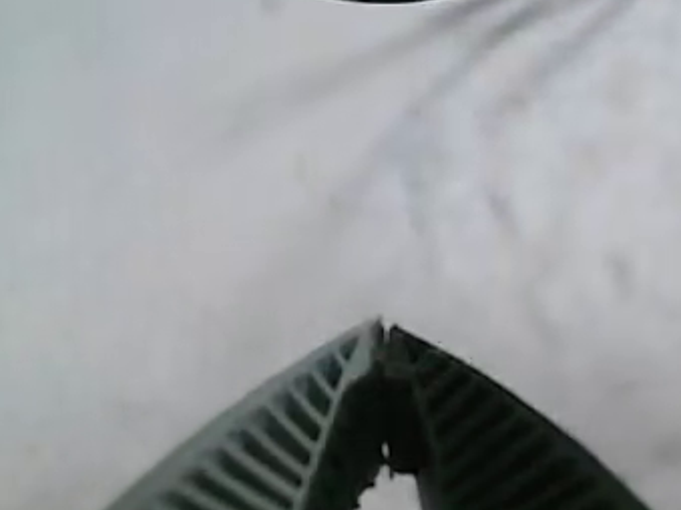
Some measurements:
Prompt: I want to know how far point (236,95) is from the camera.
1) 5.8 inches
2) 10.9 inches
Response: 2

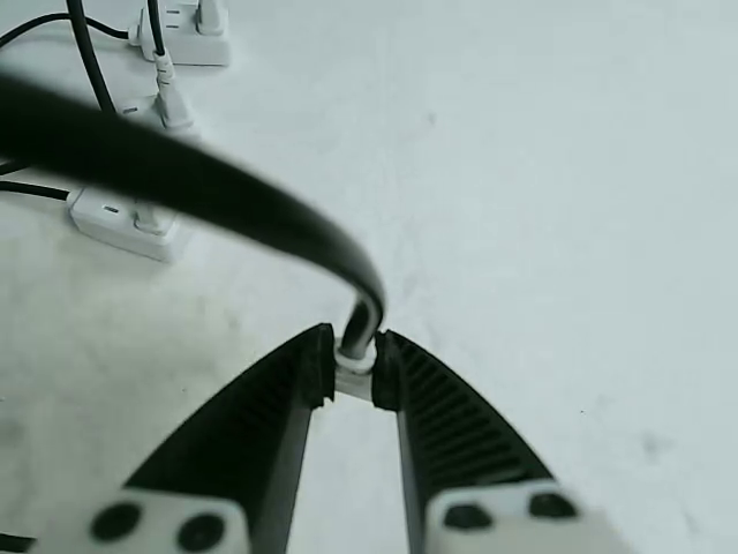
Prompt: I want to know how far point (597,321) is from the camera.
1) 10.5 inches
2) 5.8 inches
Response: 1

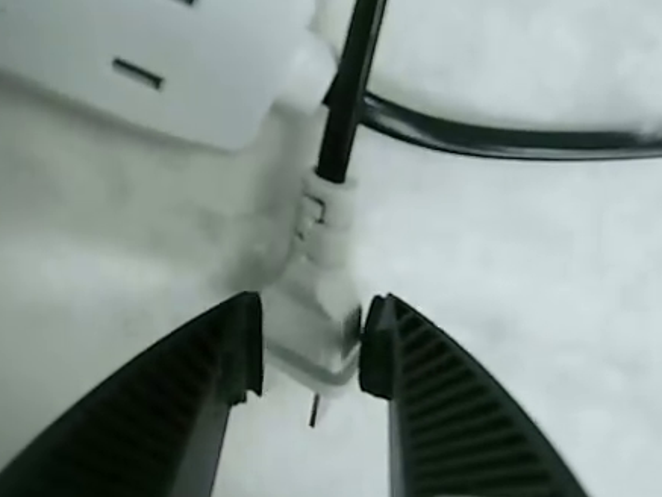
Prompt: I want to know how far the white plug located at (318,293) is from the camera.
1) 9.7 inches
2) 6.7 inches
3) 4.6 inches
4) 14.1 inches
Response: 3

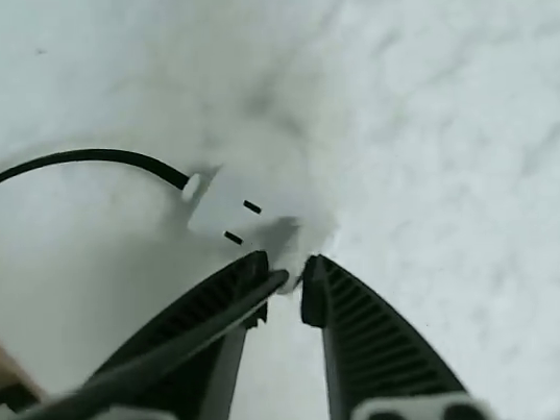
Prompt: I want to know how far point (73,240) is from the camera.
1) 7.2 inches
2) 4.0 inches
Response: 1

